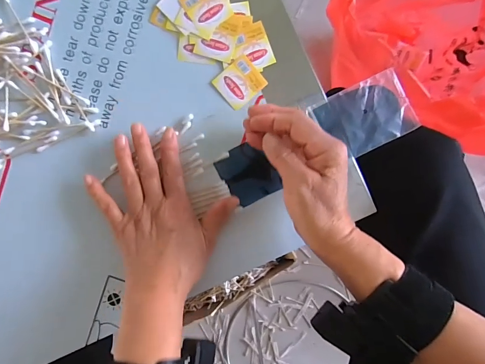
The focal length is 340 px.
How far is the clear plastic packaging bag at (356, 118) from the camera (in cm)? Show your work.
Opposite edges: (320, 126), (402, 87)
Real size ≈ 9.3 cm
Size in the image = √((402 - 320)² + (126 - 87)²) = 91 px
Depth = focal length · real size / size in the image = 340 · 9.3 / 91 = 34.7 cm
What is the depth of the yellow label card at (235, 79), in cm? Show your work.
Opposite edges: (223, 98), (257, 68)
Real size ≈ 4.6 cm
Size in the image = √((257 - 223)² + (98 - 68)²) = 45 px
Depth = focal length · real size / size in the image = 340 · 4.6 / 45 = 34.8 cm
